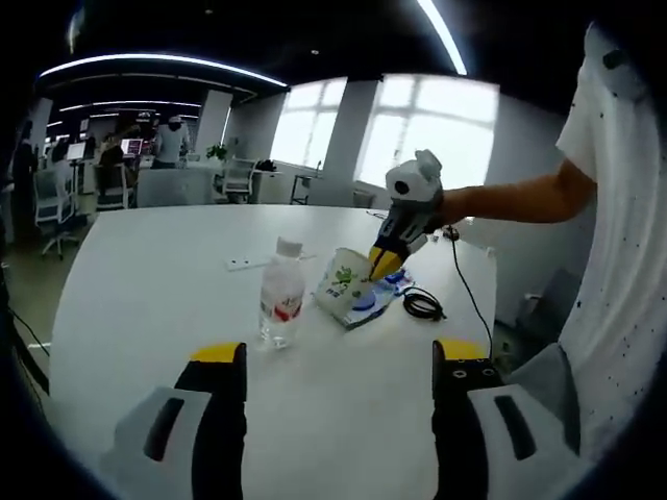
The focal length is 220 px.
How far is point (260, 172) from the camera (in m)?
3.12
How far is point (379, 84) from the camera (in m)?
2.55
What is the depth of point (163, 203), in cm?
78.6
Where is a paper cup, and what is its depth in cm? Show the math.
Location: (346, 281)
Edge pixels: (330, 313), (360, 254)
Size in pixels = sqrt((360 - 330)**2 + (313 - 254)**2) = 66 px
Actual size ~ 8.7 cm
Distance from the camera = focal length * actual size / size in pixels = 220 * 8.7 / 66 = 29.0 cm
